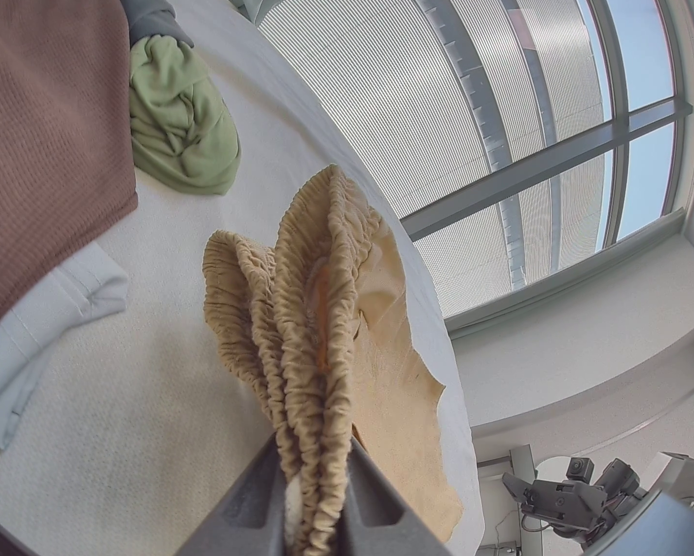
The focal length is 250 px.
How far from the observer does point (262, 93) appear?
0.319 meters

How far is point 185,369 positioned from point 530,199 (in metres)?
1.779

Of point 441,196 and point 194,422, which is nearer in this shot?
point 194,422

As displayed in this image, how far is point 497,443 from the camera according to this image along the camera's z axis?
1871 millimetres

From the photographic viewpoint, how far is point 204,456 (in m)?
0.085

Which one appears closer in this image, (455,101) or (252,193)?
(252,193)

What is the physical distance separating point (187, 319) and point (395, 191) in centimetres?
141.9

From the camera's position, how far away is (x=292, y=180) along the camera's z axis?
29.4cm

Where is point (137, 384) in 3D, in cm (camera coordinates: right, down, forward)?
(-8.5, 4.3, 7.6)

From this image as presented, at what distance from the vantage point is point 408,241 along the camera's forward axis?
1234 mm

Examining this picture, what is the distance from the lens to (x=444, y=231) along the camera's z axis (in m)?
1.494

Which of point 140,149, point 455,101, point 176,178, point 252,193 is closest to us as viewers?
point 140,149

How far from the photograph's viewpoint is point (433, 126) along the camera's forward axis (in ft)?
3.671

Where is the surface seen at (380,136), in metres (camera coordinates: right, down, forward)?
(0.173, -0.679, 1.146)

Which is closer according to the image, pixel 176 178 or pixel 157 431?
pixel 157 431

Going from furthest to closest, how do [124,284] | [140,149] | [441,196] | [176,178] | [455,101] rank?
[441,196], [455,101], [176,178], [140,149], [124,284]

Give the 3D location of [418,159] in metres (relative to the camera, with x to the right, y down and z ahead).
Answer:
(0.382, -0.612, 1.250)

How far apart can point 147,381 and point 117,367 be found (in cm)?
1.4

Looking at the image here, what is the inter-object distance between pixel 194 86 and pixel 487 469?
2750 millimetres

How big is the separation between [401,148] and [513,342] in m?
1.658

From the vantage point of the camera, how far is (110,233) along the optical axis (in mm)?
87

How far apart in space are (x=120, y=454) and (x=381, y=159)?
1.385m

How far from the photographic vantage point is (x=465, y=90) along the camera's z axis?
98.9 centimetres
